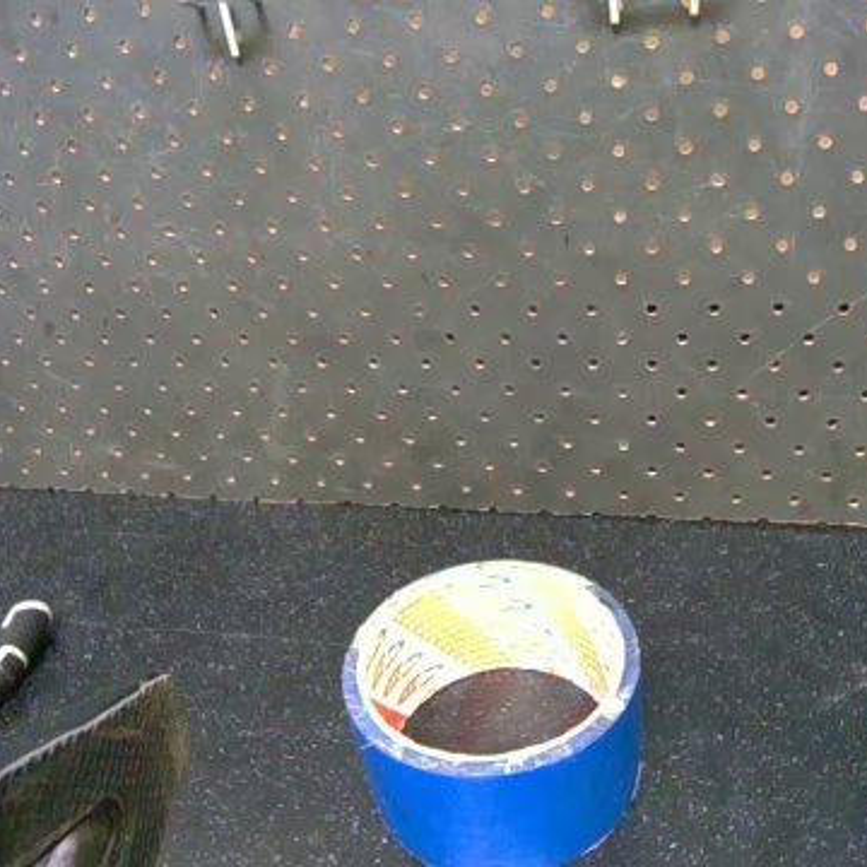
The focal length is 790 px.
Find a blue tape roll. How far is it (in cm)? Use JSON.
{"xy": [518, 807], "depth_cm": 21.2}
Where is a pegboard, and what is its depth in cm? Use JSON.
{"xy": [839, 263], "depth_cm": 30.9}
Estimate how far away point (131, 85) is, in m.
0.334
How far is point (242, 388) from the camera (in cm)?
38.9
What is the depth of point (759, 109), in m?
0.292
